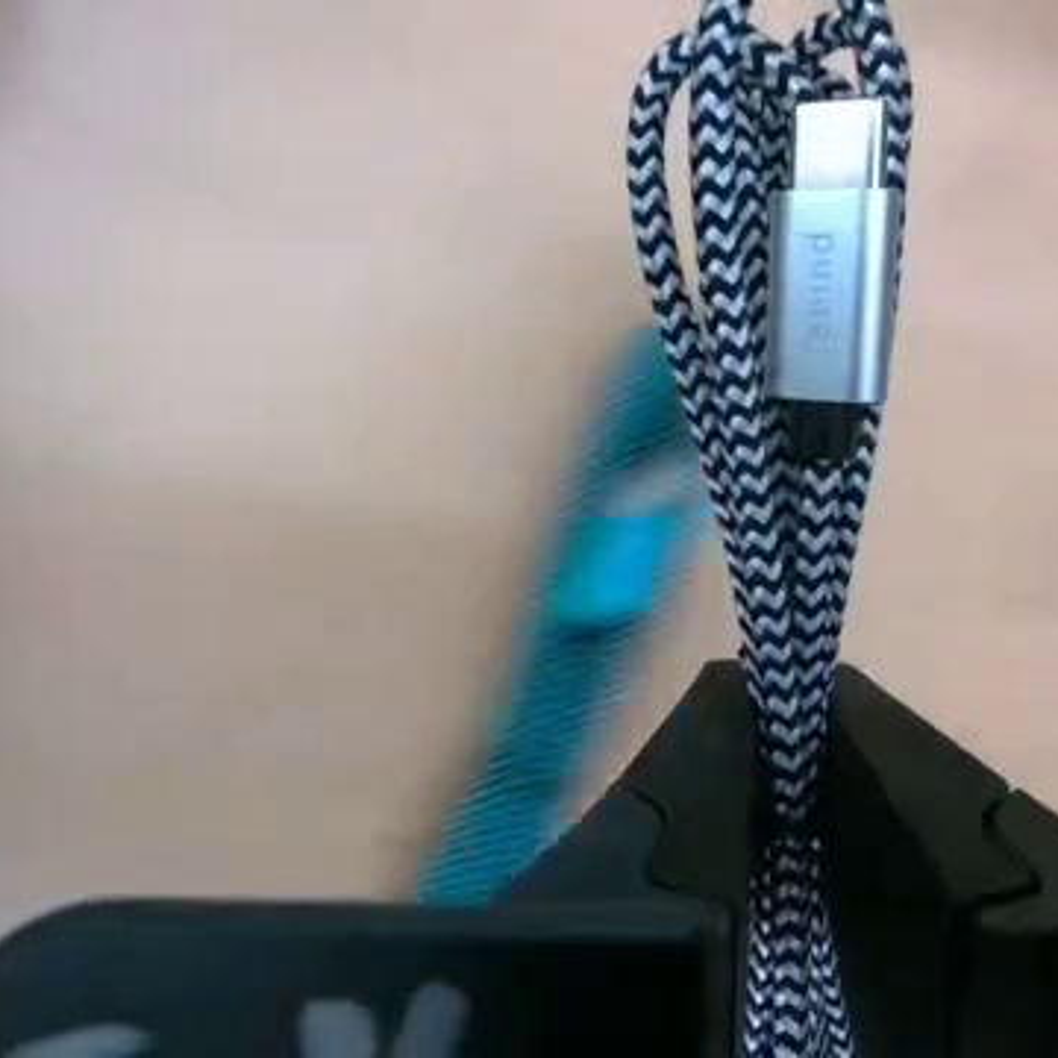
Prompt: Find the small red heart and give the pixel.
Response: Small red heart not visible.

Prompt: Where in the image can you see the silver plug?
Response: (830, 280)

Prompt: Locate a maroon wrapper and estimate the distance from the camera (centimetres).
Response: Maroon wrapper not visible.

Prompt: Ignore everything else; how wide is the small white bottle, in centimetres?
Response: No small white bottle in view.

